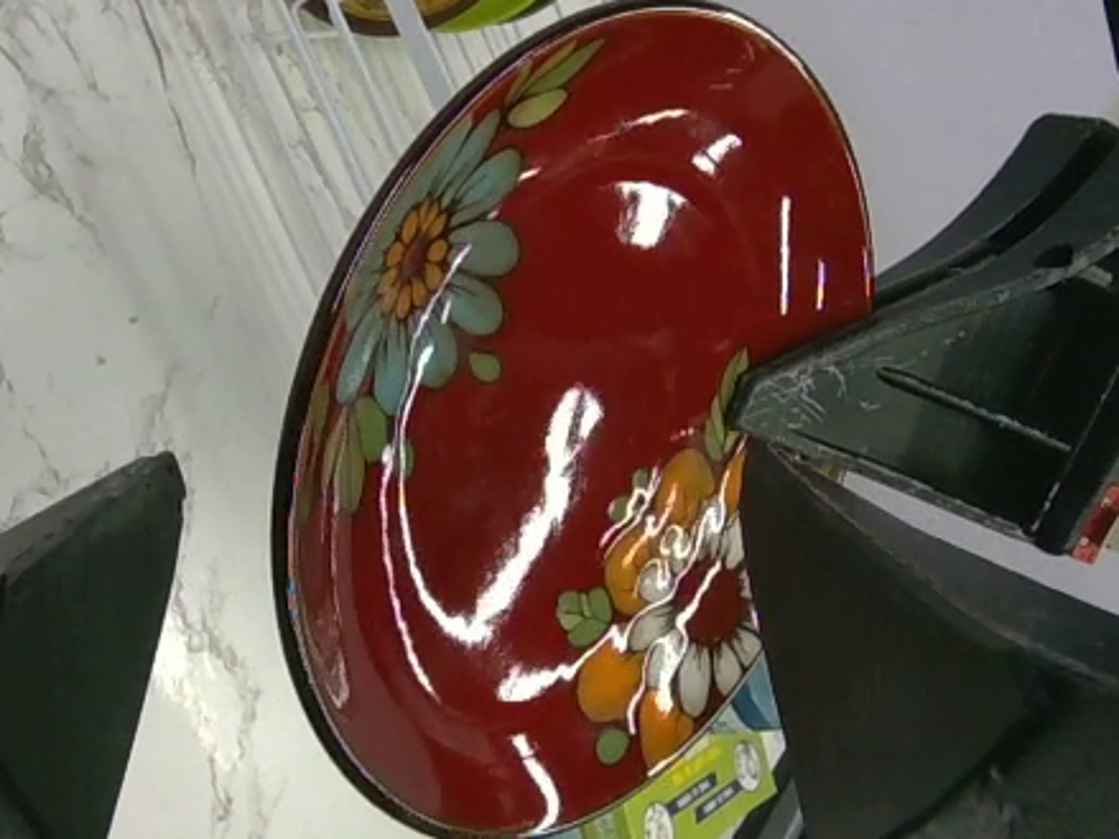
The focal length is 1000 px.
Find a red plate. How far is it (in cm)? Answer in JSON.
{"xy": [630, 215], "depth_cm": 18.9}
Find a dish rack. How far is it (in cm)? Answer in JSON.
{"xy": [317, 103], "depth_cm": 49.0}
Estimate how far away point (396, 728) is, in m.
0.163
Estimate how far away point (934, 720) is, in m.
0.086
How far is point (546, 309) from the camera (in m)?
0.181
